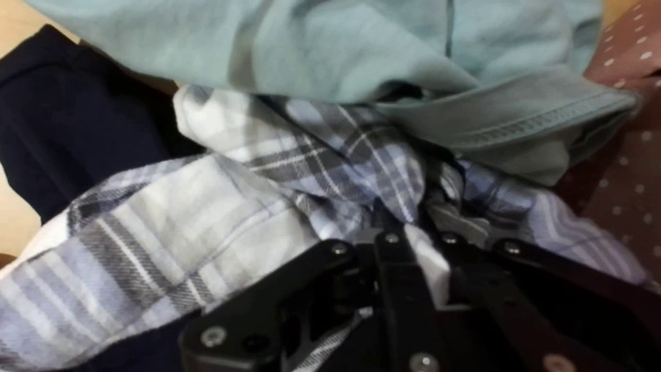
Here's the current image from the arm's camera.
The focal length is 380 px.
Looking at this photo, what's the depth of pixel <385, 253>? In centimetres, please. 11.7 centimetres.
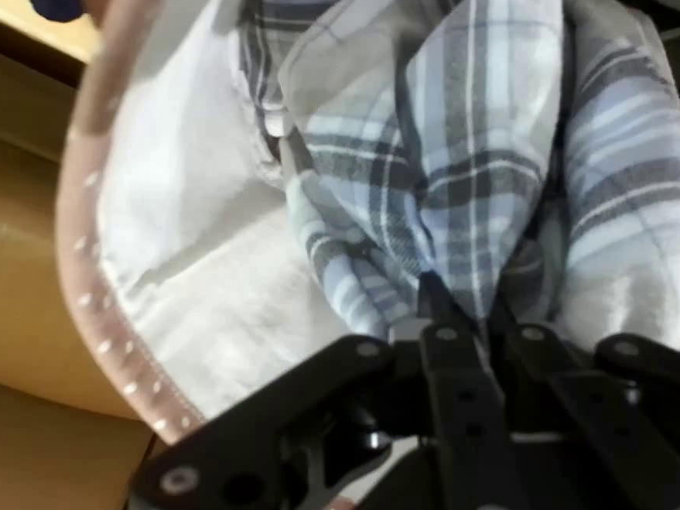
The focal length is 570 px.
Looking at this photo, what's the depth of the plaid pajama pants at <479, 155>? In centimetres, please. 14.9 centimetres.
